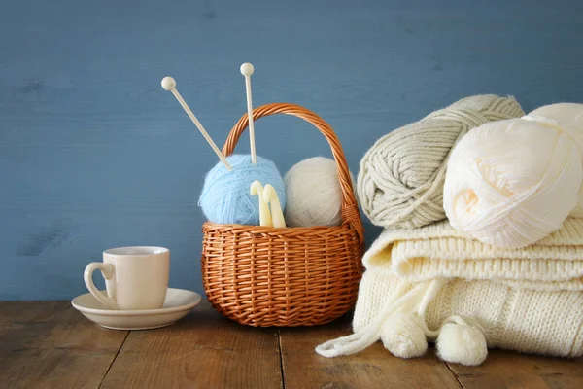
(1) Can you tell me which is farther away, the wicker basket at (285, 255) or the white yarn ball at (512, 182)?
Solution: The wicker basket.
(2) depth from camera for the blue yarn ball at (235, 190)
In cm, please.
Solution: Approx. 100.7 cm.
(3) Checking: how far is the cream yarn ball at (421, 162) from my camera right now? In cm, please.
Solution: Approx. 94.3 cm.
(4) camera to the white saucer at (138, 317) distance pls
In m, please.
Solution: Approx. 0.998 m.
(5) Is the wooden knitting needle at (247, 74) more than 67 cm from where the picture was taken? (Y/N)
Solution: Y.
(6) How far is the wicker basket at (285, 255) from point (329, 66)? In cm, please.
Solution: Approx. 28.8 cm.
